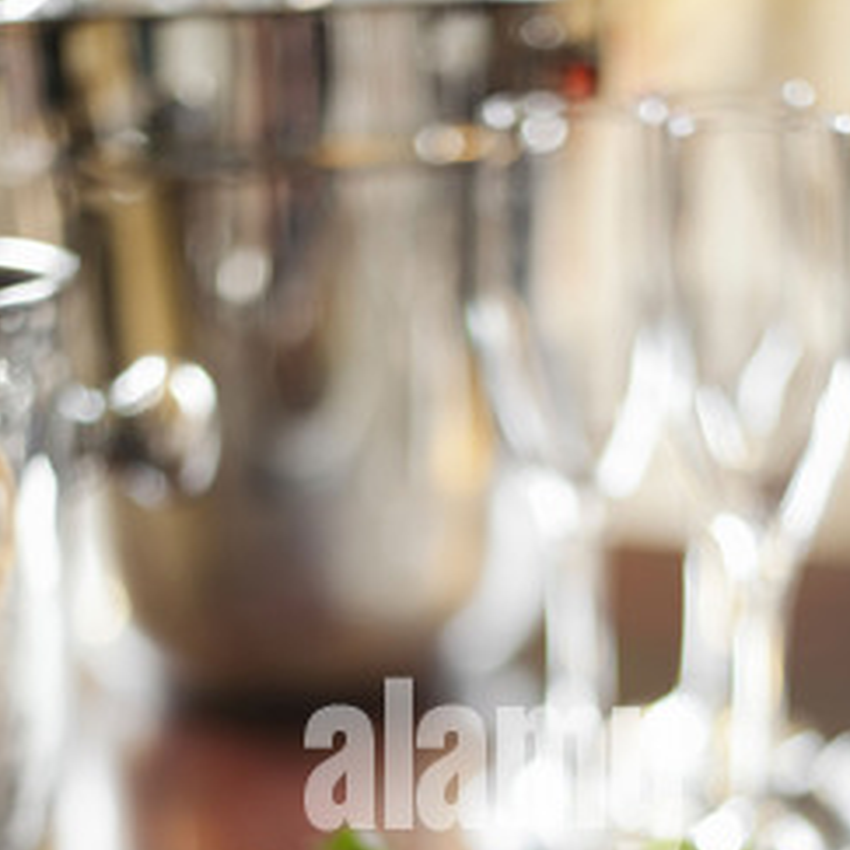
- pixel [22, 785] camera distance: 34.6 inches
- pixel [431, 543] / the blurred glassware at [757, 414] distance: 5.7 inches
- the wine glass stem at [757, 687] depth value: 38.6 inches
